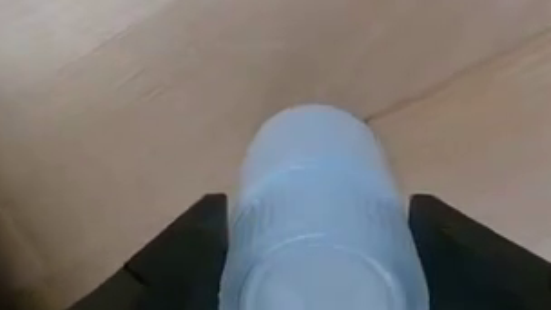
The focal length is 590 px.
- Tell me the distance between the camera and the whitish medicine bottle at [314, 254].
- Estimated at 8.5 centimeters.
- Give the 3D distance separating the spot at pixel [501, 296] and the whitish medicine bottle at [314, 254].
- The distance is about 2.6 centimeters.
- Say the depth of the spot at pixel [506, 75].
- Maybe 13.2 centimeters.
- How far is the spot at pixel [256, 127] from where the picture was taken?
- Close to 14.6 centimeters.
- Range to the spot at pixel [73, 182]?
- Around 16.0 centimeters.
